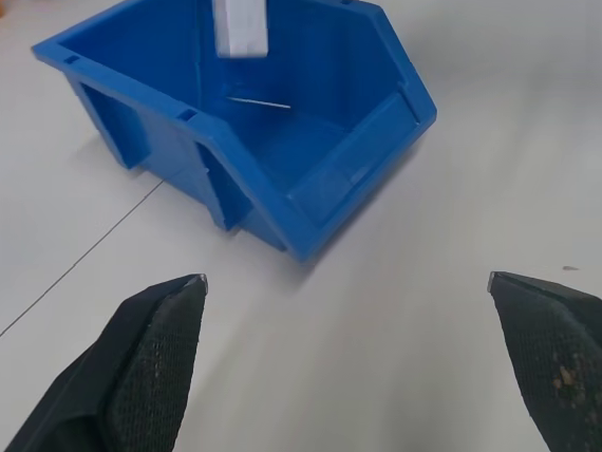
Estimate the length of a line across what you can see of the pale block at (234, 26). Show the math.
Real size ≈ 2.3 cm
Edges: (214, 26), (266, 26)
Size in pixels = 266 - 214 = 52 px
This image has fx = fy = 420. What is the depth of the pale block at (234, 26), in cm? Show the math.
Distance from the camera = focal length * real size / size in pixels = 420 * 2.3 / 52 = 18.6 cm
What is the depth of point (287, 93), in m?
0.29
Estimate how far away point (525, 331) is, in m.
0.09
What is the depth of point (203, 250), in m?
0.23
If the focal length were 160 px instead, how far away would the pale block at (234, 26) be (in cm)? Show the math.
Distance from the camera = focal length * real size / size in pixels = 160 * 2.3 / 52 = 7.1 cm
